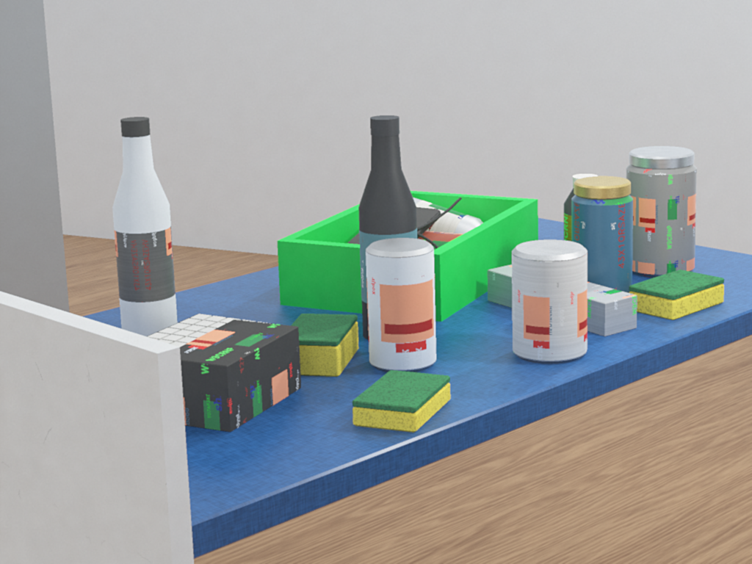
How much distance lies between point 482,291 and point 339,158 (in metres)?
2.857

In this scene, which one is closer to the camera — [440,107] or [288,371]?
[288,371]

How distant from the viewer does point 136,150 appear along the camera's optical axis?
1650 millimetres

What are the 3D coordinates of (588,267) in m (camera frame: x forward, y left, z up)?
(1.723, -0.232, 0.016)

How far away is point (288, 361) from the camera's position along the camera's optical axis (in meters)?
1.482

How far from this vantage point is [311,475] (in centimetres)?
129.3

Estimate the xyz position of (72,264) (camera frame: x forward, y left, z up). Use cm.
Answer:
(479.5, 92.0, 5.5)

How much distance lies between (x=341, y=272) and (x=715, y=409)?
5.913 feet

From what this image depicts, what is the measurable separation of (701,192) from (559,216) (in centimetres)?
40.9

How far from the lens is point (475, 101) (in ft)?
14.408

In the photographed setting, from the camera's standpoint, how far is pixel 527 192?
4.385m

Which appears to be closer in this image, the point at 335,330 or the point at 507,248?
the point at 335,330

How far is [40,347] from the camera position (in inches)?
49.60

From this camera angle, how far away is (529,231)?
1.934m

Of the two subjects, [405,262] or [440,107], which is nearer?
[405,262]

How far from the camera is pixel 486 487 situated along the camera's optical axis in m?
2.982

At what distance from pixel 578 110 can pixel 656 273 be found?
2456 millimetres

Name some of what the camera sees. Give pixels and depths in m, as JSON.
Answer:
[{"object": "bottle", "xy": [142, 237], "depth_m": 1.658}, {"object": "box", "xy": [238, 373], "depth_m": 1.400}]
